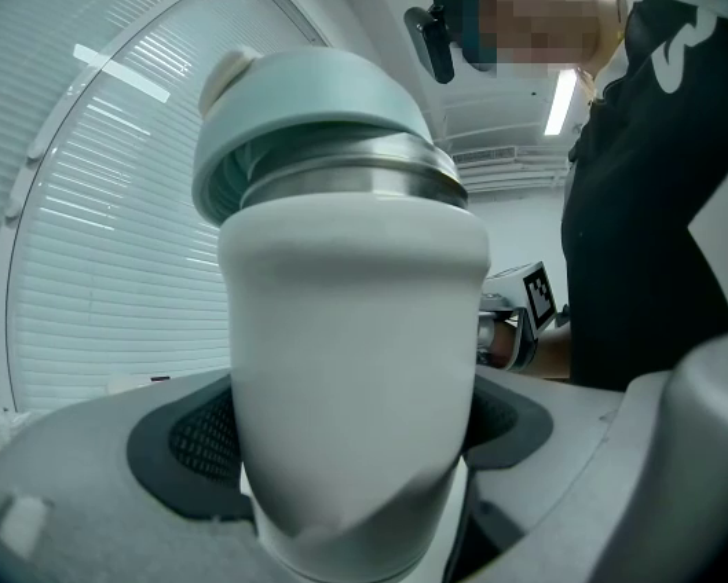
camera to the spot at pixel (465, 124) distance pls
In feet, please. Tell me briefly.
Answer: Roughly 7.2 ft from the viewpoint.
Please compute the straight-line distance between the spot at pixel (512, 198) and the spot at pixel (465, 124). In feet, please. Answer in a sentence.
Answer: That's roughly 4.5 ft.
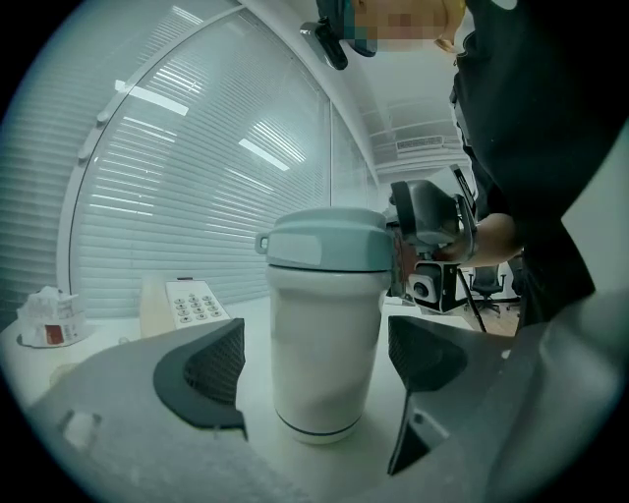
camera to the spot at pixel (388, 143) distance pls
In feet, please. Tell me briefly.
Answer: Roughly 8.2 ft from the viewpoint.
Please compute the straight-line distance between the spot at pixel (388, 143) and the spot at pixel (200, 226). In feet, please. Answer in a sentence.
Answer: That's roughly 11.7 ft.
